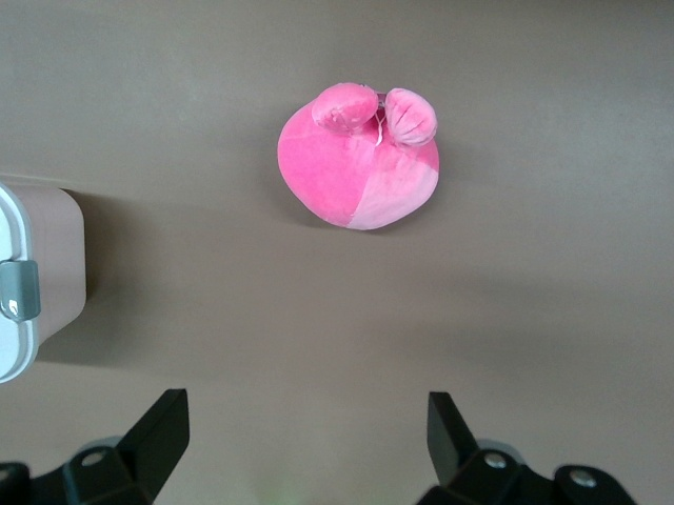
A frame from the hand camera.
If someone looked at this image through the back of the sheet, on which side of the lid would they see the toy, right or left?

left

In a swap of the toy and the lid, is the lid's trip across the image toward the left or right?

right

